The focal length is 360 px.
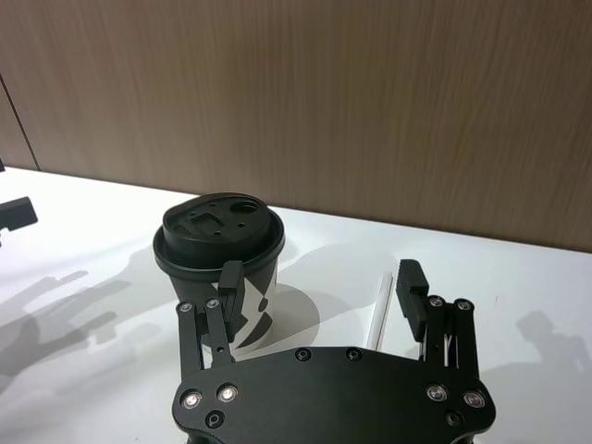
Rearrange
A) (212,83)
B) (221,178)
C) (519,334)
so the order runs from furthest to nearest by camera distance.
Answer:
(221,178) > (212,83) > (519,334)

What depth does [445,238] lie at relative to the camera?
0.41 m

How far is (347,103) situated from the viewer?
0.38 metres

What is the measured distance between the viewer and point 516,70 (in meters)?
0.32

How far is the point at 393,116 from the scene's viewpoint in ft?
1.23

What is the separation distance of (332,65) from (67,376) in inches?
14.12

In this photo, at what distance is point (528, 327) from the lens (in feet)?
0.96

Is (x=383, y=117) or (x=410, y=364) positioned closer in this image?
(x=410, y=364)

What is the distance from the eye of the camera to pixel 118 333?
0.987 feet

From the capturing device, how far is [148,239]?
1.382 ft

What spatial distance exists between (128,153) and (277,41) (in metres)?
0.27

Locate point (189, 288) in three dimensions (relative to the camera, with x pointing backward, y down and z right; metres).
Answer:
(-0.228, 0.042, -0.068)

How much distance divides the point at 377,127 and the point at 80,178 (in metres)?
0.47

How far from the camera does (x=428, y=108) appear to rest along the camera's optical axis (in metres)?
0.36

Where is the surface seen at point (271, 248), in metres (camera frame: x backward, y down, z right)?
(-0.236, 0.018, -0.017)

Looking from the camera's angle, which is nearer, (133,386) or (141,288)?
(133,386)

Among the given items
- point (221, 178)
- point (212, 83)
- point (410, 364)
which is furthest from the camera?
point (221, 178)

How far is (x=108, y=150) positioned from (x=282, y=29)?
12.35 inches

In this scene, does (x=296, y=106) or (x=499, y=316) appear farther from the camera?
(x=296, y=106)

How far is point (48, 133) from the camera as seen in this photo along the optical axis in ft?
1.79

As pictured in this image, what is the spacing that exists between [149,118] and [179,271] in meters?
0.32

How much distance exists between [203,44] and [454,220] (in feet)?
1.12

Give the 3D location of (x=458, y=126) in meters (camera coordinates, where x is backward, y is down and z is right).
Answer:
(-0.359, -0.094, 0.160)
